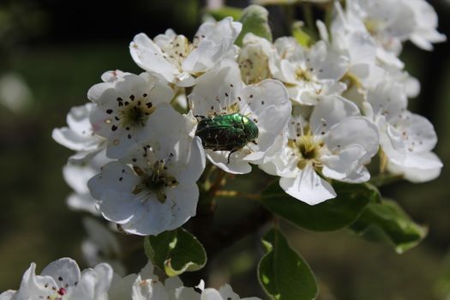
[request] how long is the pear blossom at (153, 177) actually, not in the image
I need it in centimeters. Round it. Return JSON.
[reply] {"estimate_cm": 3}
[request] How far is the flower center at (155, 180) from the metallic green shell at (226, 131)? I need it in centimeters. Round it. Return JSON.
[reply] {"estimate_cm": 3}
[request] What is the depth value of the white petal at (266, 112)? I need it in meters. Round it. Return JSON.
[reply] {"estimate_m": 0.27}
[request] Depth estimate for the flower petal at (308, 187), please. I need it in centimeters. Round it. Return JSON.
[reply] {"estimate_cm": 27}
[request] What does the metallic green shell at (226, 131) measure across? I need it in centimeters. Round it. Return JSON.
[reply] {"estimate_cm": 1}
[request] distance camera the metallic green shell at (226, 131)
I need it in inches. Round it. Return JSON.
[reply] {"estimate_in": 10}
